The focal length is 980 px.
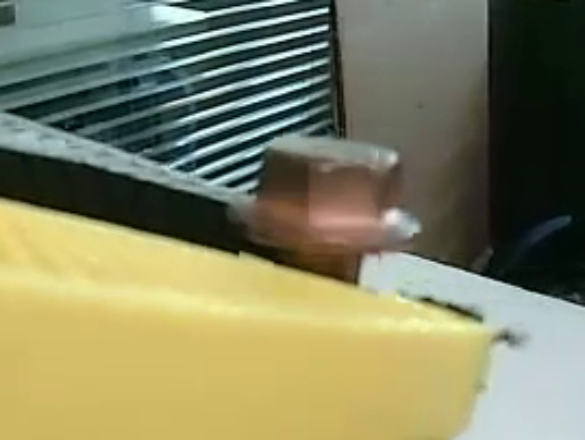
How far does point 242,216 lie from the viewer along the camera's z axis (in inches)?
4.60

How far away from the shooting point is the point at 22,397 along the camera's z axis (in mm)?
67

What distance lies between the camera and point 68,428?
7.0cm

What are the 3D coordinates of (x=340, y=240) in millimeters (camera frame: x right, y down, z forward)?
(6, 2, 112)

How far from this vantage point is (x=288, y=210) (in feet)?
0.370

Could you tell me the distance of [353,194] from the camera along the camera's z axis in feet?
0.369

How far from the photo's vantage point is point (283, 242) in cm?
11.3

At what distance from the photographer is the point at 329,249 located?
113 millimetres

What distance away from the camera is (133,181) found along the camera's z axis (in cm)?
11.7

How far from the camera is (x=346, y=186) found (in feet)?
0.369
